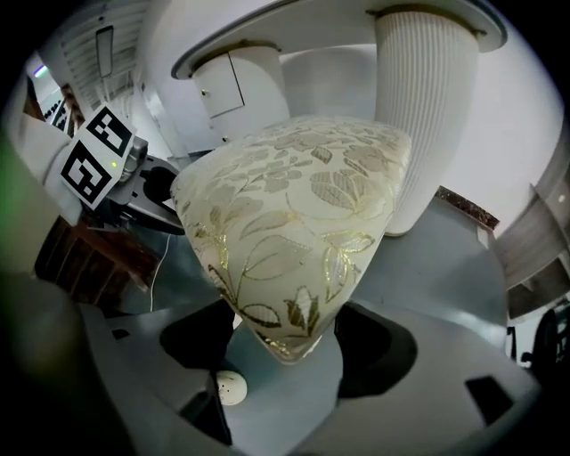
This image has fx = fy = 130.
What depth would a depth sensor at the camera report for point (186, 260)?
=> roughly 0.559 metres
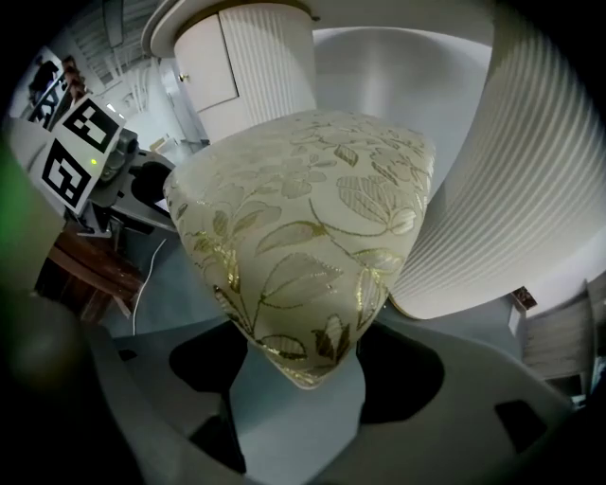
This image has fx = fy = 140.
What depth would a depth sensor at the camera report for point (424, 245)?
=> roughly 0.257 metres
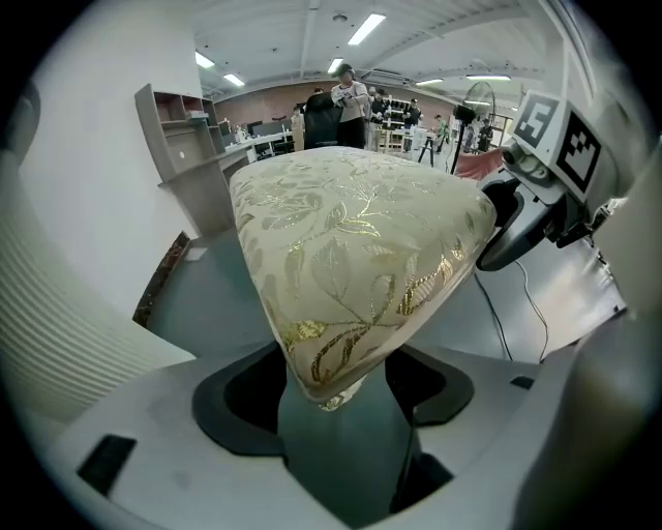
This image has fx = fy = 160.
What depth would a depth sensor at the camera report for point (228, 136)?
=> roughly 2.267 metres
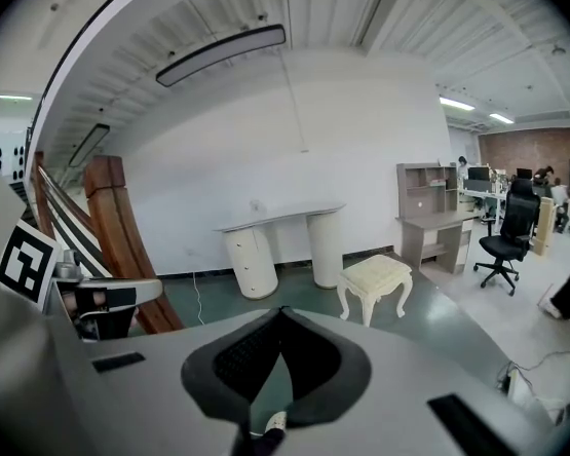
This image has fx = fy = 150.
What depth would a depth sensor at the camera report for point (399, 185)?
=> roughly 1.470 metres
